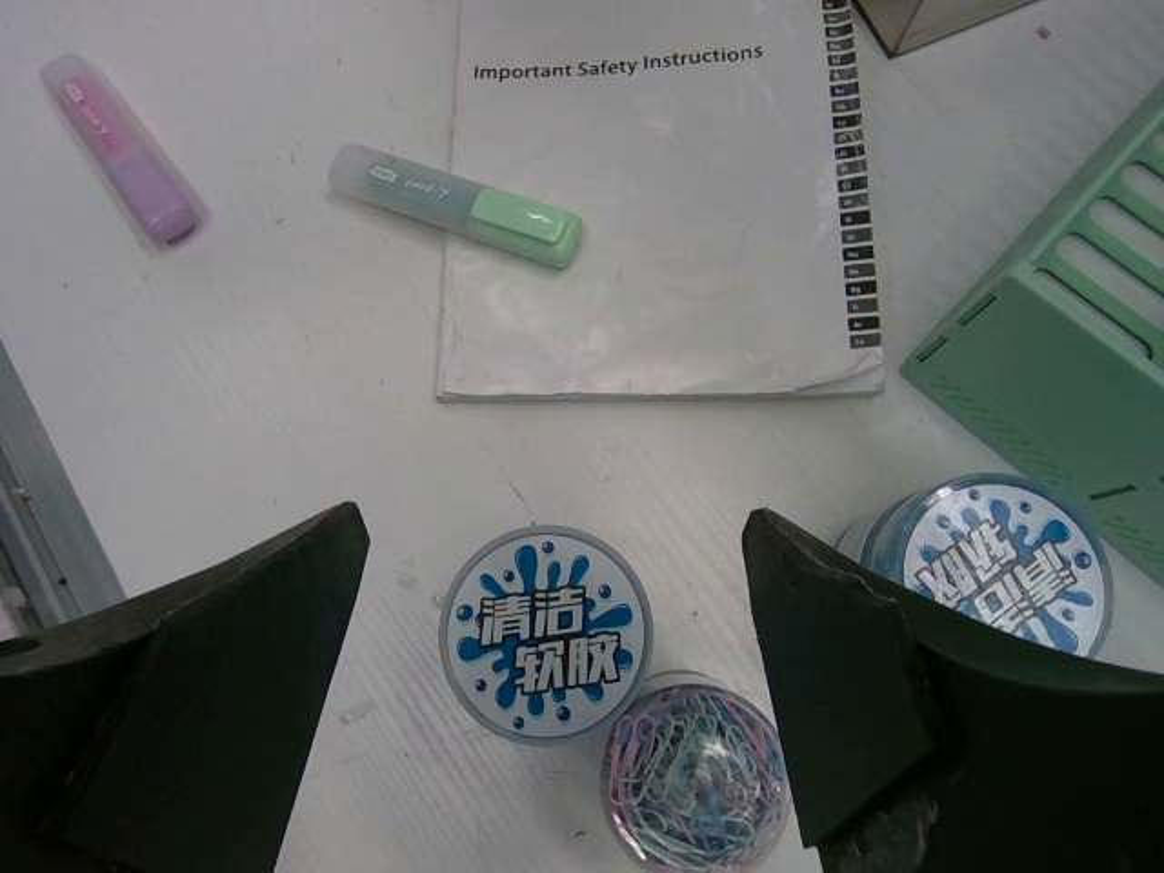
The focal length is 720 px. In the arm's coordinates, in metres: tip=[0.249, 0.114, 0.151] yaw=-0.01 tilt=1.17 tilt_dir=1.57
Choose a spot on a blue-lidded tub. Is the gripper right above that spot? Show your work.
Blue-lidded tub: pixel (995, 546)
Spot straight below the gripper: (567, 564)
Error right in the picture ≈ 0.127 m
Error up in the picture ≈ 0.004 m
Picture right, in the arm's axes = (cos(yaw), sin(yaw)) = (cos(-0.01), sin(-0.01)) = (1.000, -0.010)
Picture up, in the arm's axes = (-sin(yaw), cos(yaw)) = (0.010, 1.000)
Move = error right × picture right + error up × picture up = 0.127 × (1.000, -0.010) + 0.004 × (0.010, 1.000) = (0.127, 0.003) m
New position = tip + move = (0.249, 0.114) + (0.127, 0.003) = (0.376, 0.117) m
Distance to move = √(0.127² + 0.003²) = 0.127 m
Lined up (within 0.02 m)? 0.127 ≥ 0.02, so no
